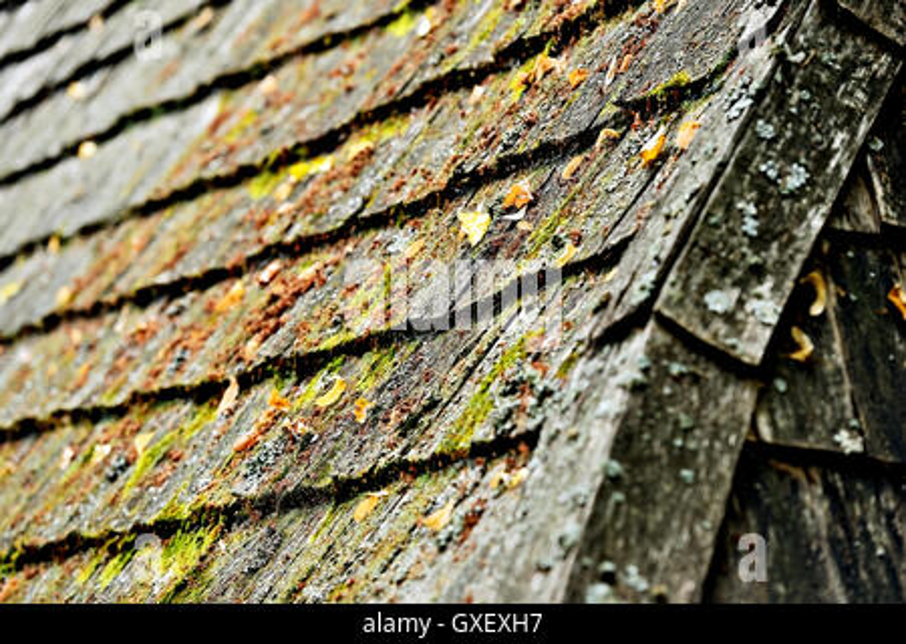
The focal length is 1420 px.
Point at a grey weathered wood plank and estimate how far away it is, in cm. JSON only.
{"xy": [663, 477], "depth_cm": 106.7}
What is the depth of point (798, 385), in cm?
112.8
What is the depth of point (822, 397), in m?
1.131
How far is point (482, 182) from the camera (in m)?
1.538
